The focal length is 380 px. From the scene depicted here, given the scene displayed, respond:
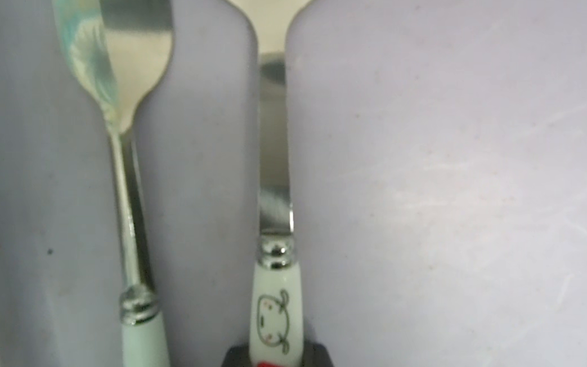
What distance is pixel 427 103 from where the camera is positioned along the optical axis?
0.267 ft

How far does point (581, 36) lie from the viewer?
0.078 m

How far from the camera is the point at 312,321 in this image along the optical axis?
9.8cm

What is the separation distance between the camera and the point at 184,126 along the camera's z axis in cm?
8.0

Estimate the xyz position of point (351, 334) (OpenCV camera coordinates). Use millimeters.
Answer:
(14, 35, 99)

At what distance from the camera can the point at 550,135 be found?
8.5 cm

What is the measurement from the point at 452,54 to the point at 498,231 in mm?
40

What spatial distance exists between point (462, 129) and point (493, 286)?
3.8 cm

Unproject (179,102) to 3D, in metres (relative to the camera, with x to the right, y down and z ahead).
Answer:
(-0.024, -0.016, 0.079)

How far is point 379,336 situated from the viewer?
10.0 cm

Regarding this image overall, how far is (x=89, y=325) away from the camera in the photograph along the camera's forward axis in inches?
3.76

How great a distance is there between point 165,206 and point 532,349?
0.097 metres

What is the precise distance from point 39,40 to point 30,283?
5.4 centimetres

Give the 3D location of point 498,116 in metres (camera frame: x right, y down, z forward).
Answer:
(0.044, -0.014, 0.083)

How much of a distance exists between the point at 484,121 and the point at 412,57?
21mm

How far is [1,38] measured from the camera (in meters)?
0.073

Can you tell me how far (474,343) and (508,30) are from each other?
0.071 meters

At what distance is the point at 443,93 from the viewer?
0.081 m
